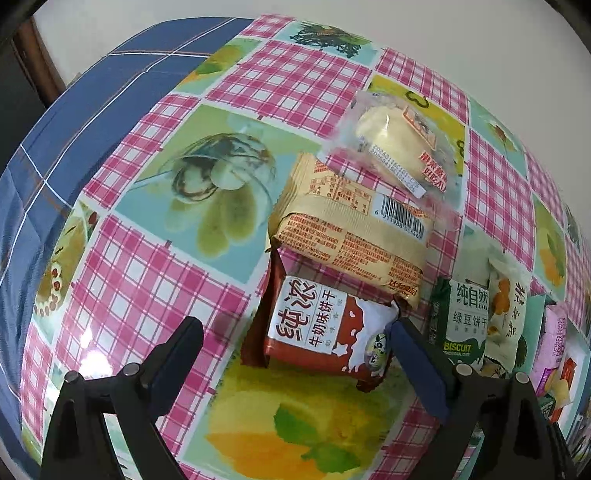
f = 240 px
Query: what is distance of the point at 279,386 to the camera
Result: 0.114 m
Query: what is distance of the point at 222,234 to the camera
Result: 0.139 m
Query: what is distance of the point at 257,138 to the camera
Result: 0.165 m
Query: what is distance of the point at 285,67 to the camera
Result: 0.192 m
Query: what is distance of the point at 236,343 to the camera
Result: 0.120 m
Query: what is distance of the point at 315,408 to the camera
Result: 0.112 m
